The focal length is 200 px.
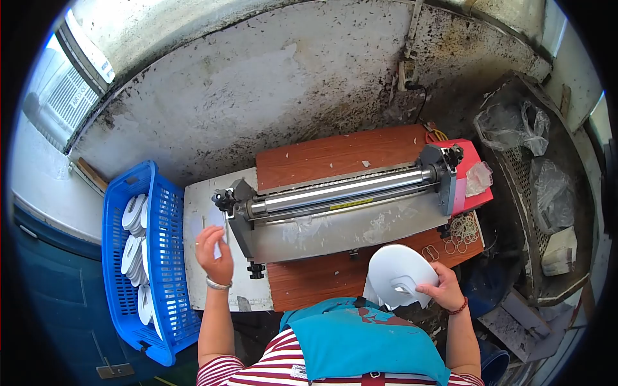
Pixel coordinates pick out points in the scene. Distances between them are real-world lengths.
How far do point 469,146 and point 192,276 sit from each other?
1118 millimetres

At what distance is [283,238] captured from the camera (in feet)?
1.498

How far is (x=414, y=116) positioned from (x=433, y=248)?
67.2 centimetres

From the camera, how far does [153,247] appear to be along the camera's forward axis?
18.86 inches

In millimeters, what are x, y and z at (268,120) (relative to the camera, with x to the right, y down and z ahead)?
(-190, -280, 758)

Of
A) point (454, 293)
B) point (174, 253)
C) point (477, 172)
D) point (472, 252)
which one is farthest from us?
point (174, 253)

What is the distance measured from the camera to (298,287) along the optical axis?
59.4 cm

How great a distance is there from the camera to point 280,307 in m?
0.564

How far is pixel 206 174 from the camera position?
986 millimetres

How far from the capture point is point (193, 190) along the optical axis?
2.488ft

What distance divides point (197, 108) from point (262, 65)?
0.292 metres

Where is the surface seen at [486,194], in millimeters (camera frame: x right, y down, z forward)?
(525, 17, 435)

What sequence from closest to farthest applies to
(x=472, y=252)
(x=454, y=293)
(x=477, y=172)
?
(x=454, y=293)
(x=477, y=172)
(x=472, y=252)

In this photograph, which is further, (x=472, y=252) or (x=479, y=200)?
(x=472, y=252)

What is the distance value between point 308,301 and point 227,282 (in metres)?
0.326

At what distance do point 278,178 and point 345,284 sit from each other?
1.460ft

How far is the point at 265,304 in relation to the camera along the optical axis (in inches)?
22.64

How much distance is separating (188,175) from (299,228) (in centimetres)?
85.1

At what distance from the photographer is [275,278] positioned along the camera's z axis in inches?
23.76

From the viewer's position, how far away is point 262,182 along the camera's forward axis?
73.2 cm

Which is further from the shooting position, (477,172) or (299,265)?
(299,265)

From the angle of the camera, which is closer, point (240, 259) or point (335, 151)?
point (240, 259)

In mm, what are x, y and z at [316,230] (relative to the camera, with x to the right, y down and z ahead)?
(2, 96, 457)
